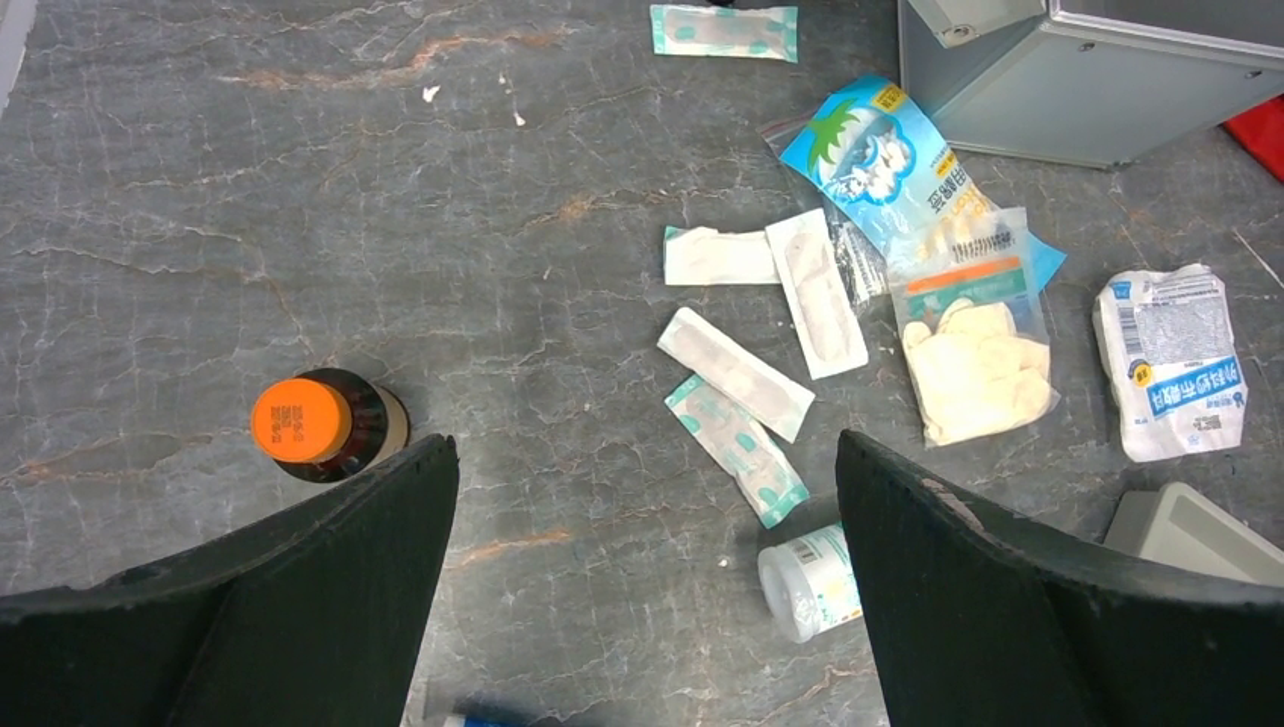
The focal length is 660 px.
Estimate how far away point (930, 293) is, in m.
0.362
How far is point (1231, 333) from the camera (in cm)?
39.7
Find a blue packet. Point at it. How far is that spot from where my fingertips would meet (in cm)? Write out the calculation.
Where the fingertips would meet: pixel (643, 447), depth ~ 14.9 cm
Blue packet: pixel (871, 152), depth ~ 35.3 cm
Ahead = object depth - fingertip depth = 35.3 - 14.9 = 20.4 cm
Right of the fingertips ~ 12.1 cm
Down from the fingertips ~ -13.4 cm
Distance = sqrt(ahead**2 + right**2 + down**2) = sqrt(20.4**2 + 12.1**2 + (-13.4)**2) = 27.2 cm
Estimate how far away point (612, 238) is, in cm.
35.0
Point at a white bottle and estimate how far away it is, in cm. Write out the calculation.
Pixel: (804, 567)
Edge pixels: (796, 539), (826, 631)
Span in the image = sqrt((826 - 796)**2 + (631 - 539)**2) = 97 px
Actual span ~ 4.3 cm
Distance from the camera = focal length * actual span / span in the image = 660 * 4.3 / 97 = 29.3 cm
